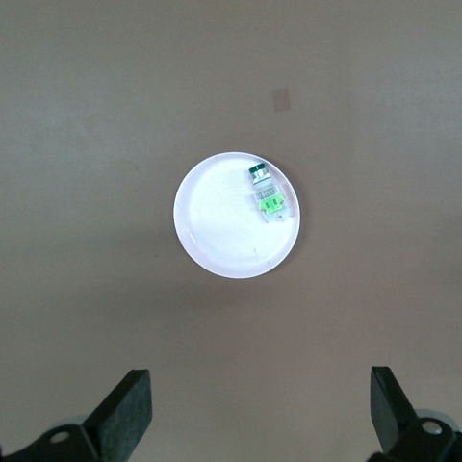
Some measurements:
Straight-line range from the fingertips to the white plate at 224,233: 41.3cm.
